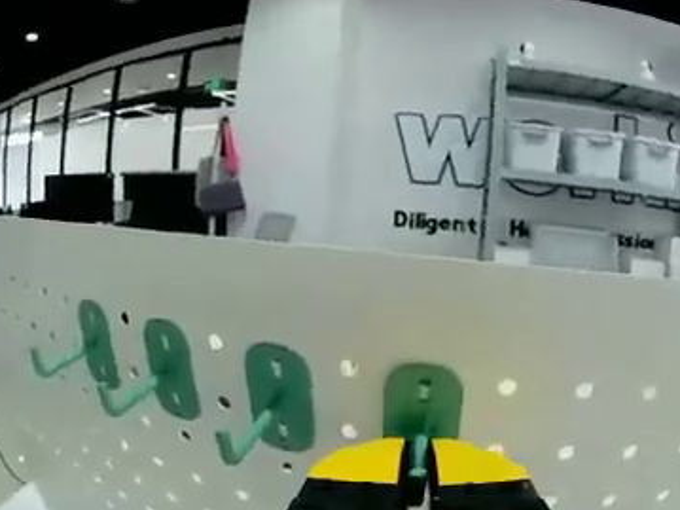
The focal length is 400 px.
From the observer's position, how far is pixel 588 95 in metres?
1.86

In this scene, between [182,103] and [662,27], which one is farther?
[182,103]

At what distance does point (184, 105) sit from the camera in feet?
11.20

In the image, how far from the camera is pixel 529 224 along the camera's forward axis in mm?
2226

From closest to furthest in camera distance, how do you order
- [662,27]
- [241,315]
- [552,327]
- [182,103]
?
[552,327] < [241,315] < [662,27] < [182,103]

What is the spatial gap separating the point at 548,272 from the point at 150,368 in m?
0.16

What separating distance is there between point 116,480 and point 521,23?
9.271 feet

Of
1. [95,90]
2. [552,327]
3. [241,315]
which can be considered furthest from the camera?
[95,90]

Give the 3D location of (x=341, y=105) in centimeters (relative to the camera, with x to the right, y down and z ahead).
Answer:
(-1.3, -94.2, 241.9)

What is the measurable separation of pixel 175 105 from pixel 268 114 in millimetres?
1626

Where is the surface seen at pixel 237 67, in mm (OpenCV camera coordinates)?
(-967, -1629, 3206)

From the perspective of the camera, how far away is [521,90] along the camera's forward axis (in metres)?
2.03

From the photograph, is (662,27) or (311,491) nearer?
(311,491)

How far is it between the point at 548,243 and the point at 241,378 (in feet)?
6.58

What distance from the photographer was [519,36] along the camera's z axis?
2.12 meters

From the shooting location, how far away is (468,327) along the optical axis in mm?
113

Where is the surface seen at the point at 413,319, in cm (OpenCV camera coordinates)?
(2.2, 1.9, 11.7)

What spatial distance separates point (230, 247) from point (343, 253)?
4.0 cm

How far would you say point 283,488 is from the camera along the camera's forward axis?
0.15 m

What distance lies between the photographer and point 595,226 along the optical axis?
2.10m

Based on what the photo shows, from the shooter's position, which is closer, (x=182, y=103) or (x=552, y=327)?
(x=552, y=327)

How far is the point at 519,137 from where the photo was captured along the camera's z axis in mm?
1726

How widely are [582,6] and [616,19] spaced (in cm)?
25.9
